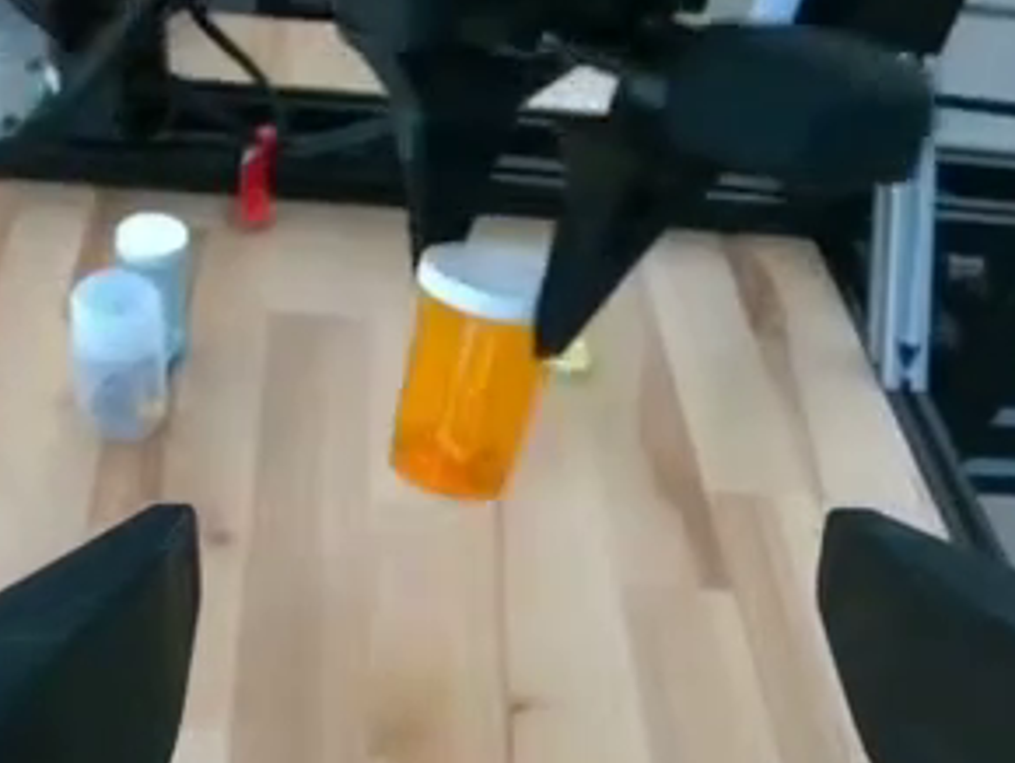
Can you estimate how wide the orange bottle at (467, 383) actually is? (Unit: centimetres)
4 cm
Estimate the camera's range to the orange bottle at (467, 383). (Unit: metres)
0.31 m
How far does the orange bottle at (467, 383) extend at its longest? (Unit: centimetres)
7 cm
